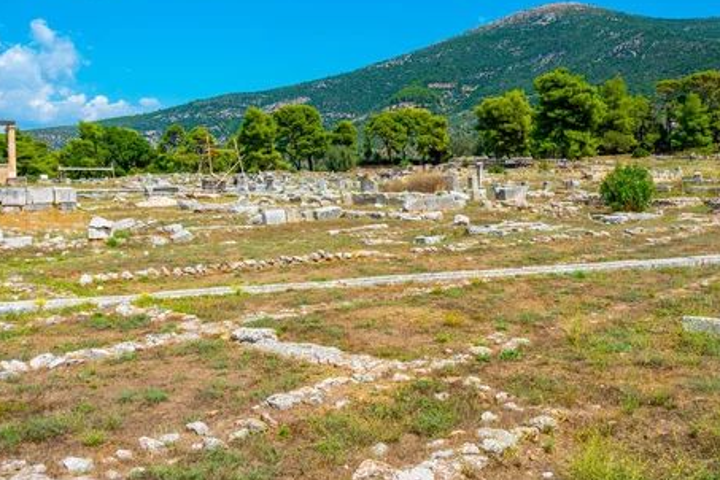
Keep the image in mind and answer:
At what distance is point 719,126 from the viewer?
62870 millimetres

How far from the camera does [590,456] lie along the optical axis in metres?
4.86

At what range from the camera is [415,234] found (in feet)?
67.9

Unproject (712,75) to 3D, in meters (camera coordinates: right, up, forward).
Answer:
(38.04, 17.73, 64.47)

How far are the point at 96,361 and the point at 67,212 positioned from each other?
21.8 meters

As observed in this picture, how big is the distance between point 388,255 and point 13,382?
409 inches

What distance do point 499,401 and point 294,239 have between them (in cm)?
1424

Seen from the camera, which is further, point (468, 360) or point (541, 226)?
point (541, 226)

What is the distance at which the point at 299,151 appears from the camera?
7642 centimetres

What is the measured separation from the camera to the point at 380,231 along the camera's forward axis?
2136cm

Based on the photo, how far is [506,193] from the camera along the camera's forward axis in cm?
3098

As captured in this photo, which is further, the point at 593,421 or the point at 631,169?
the point at 631,169

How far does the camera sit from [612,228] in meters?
21.2

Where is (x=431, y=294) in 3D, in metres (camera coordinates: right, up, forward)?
(1.36, -1.04, 11.76)

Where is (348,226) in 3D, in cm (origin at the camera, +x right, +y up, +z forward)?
(-39, 50, 2290)

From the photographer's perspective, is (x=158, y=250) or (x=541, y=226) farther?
(x=541, y=226)

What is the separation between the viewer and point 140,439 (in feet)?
19.1

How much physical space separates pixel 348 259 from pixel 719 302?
8819 mm

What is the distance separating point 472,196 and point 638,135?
49.0m

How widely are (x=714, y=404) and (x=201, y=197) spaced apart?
33940 mm

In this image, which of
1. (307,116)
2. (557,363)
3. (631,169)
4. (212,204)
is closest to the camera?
(557,363)

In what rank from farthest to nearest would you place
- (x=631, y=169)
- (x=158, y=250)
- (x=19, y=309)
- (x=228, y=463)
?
1. (x=631, y=169)
2. (x=158, y=250)
3. (x=19, y=309)
4. (x=228, y=463)

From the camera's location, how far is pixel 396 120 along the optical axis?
252 ft
